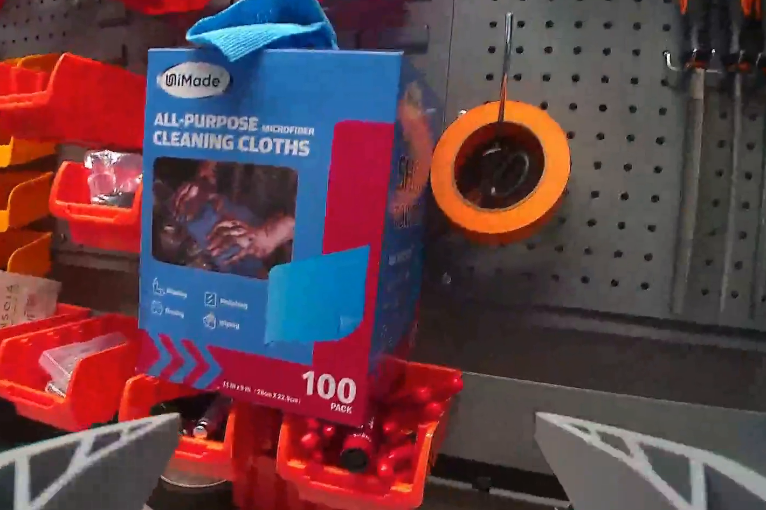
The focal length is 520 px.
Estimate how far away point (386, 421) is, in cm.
35.3
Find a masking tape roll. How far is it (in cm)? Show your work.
Position in the image: (528, 124)
Opposite edges: (448, 218), (555, 122)
Size in the image = √((555 - 448)² + (218 - 122)²) = 144 px
Physical size ≈ 11.9 cm
Distance = focal length × physical size / size in the image = 520 × 11.9 / 144 = 43.0 cm
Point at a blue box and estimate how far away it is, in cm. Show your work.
Position in the image: (284, 157)
Opposite edges: (279, 408), (296, 50)
Size in the image = √((296 - 279)² + (408 - 50)²) = 358 px
Physical size ≈ 23.3 cm
Distance = focal length × physical size / size in the image = 520 × 23.3 / 358 = 33.8 cm
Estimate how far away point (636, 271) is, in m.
0.44
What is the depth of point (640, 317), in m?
0.45
